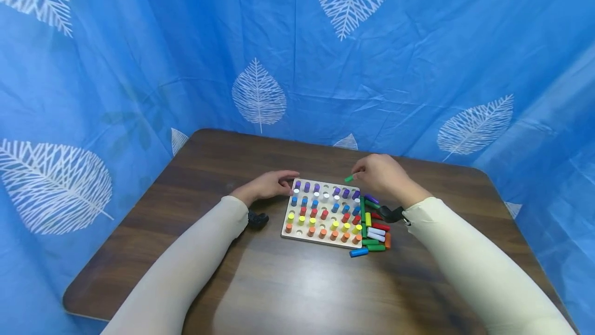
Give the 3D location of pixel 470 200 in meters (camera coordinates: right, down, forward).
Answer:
(0.500, 0.105, 0.623)

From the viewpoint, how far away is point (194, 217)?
0.53 meters

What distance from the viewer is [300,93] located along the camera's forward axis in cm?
60.9

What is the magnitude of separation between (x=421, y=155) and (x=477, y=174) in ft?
0.62

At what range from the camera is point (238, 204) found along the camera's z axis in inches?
18.18

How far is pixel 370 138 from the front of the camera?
71.2cm

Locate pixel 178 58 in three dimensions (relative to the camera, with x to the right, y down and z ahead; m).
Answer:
(-0.305, -0.319, 0.570)

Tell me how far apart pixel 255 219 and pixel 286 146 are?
0.35 meters

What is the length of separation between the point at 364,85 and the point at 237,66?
335mm

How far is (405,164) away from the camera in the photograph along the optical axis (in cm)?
76.1

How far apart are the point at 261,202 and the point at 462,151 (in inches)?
25.38

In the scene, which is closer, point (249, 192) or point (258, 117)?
point (249, 192)

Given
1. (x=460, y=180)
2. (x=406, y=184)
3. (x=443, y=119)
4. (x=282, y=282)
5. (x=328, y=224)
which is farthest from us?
(x=460, y=180)

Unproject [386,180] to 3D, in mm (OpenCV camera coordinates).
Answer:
(173, 27, 412)

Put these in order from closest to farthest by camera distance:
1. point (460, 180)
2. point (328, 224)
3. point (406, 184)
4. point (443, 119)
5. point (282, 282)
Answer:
point (406, 184) → point (282, 282) → point (328, 224) → point (443, 119) → point (460, 180)

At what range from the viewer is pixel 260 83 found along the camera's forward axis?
0.59 meters

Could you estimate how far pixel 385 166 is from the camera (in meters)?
0.42

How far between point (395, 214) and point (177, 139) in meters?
0.64

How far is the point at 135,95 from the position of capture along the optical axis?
49.6 centimetres

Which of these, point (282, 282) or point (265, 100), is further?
point (265, 100)

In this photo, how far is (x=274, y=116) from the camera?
27.23 inches

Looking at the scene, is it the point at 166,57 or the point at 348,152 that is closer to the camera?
the point at 166,57

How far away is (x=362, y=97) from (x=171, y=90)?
52.7cm
